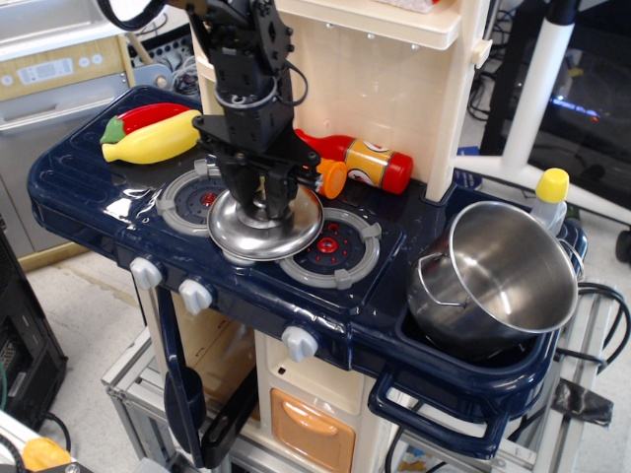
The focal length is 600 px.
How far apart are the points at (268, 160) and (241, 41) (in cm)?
9.7
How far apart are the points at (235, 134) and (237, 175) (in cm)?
4.5
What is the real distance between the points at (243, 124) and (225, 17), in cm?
9.3
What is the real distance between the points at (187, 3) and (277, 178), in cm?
14.4
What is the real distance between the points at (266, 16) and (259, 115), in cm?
6.7
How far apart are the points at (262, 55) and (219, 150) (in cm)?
10.1
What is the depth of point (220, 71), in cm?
36.4
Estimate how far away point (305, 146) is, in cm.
40.8
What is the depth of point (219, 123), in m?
0.427
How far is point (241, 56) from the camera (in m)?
0.349
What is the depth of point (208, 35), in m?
0.360
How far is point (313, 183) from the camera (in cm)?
41.6
